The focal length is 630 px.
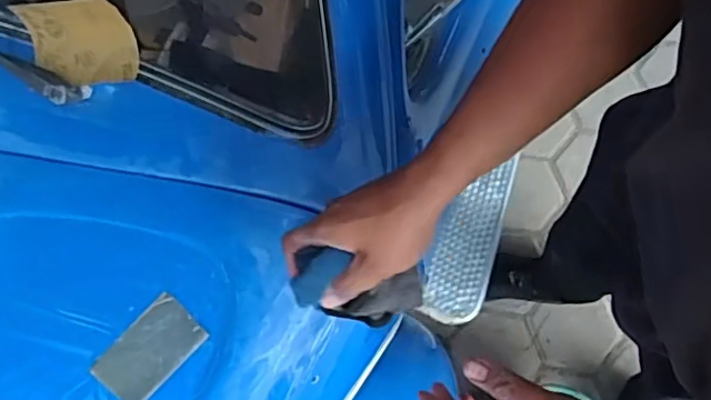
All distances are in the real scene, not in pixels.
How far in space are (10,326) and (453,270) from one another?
0.878 m

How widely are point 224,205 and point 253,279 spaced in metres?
0.092

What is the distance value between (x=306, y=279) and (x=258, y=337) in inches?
8.19

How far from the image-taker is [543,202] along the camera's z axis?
1560 mm

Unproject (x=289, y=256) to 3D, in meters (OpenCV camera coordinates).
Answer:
(-0.059, 0.051, 0.577)

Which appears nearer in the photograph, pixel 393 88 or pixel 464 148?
pixel 464 148

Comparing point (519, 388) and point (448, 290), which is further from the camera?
point (448, 290)

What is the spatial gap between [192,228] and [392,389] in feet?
1.547

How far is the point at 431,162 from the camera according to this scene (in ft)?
1.696

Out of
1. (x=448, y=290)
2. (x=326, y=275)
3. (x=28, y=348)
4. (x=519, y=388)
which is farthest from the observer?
(x=448, y=290)

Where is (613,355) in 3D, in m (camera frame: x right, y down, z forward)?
(0.603, 0.361, 1.458)

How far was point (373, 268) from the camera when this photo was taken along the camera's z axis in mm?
538

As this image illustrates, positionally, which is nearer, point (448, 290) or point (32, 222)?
point (32, 222)

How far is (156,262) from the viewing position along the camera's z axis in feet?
2.400

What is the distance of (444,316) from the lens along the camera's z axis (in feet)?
4.376

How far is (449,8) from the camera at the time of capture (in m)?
0.764

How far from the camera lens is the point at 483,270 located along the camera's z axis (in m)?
1.374

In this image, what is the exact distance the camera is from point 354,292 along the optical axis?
1.814 feet

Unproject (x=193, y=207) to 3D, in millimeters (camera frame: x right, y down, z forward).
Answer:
(-185, 8, 738)

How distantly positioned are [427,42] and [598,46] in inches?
12.83

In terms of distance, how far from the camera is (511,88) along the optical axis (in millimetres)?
490

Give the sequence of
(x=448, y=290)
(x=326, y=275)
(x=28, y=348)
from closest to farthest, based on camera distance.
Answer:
(x=326, y=275) → (x=28, y=348) → (x=448, y=290)

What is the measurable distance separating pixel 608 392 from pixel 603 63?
3.856ft
